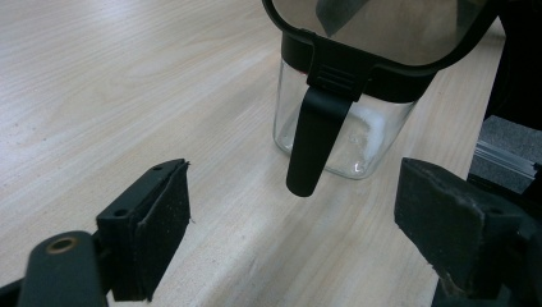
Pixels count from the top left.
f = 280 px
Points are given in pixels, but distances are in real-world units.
How far is pixel <320, 220> away from pixel <193, 30>?
=> 236 mm
How far is pixel <375, 120> away from pixel <21, 85>?
=> 257 mm
How far is pixel <324, 95> away from pixel <155, 99>?
=> 151 mm
